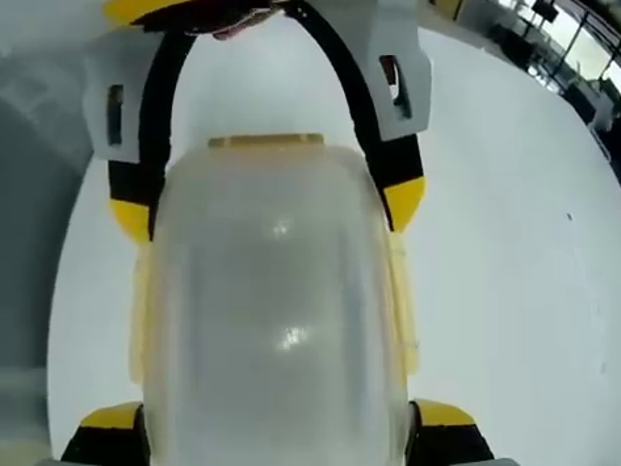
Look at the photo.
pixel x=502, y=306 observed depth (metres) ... 0.20
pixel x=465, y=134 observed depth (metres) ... 0.29
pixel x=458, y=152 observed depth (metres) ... 0.27
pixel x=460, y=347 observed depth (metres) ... 0.18
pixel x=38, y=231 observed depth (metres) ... 0.17
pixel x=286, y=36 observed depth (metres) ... 0.36
